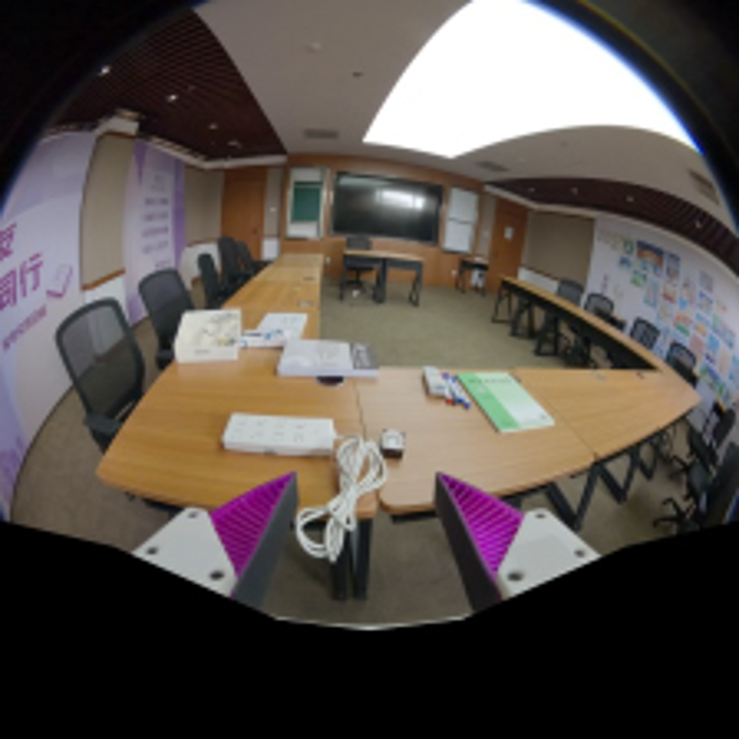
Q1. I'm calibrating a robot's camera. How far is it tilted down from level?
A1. 28 degrees.

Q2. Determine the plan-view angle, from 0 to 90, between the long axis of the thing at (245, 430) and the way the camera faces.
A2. 81 degrees.

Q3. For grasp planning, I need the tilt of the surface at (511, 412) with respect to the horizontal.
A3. 2 degrees.

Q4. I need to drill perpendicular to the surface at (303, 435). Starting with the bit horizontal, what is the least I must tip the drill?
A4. 88 degrees.

